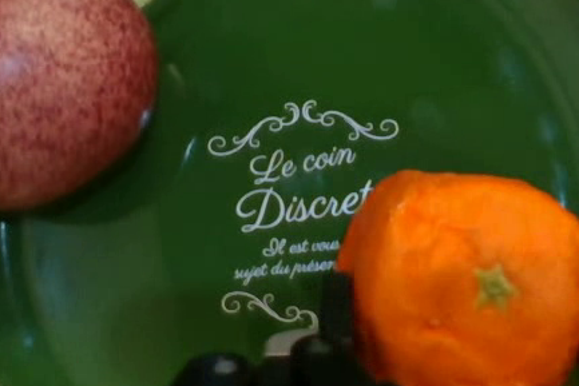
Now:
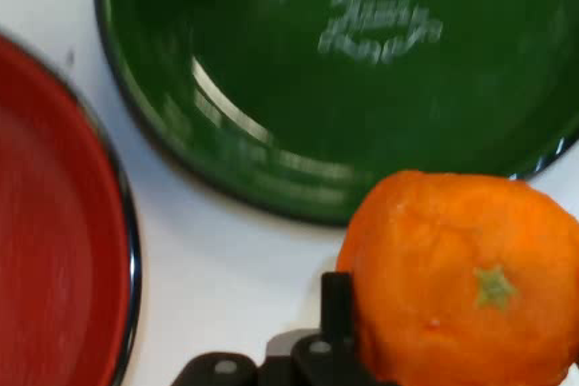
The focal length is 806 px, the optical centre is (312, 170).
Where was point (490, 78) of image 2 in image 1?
hidden
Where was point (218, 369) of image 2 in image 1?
on the gripper
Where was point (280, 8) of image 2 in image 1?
[160, 242]
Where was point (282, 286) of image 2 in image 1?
out of view
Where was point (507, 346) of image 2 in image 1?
moved
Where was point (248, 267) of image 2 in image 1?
out of view
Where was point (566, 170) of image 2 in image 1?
out of view
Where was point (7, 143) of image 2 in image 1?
out of view
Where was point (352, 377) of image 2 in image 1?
on the gripper
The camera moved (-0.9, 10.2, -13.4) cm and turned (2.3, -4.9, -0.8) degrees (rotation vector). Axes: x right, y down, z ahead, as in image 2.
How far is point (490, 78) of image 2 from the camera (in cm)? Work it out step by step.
Same point in image 1: hidden, so can't triangulate
Depth by eye ≈ 34.8 cm
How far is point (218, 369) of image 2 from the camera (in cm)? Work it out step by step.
Same point in image 1: it moves with the camera, so can't triangulate
Depth by eye ≈ 13.2 cm
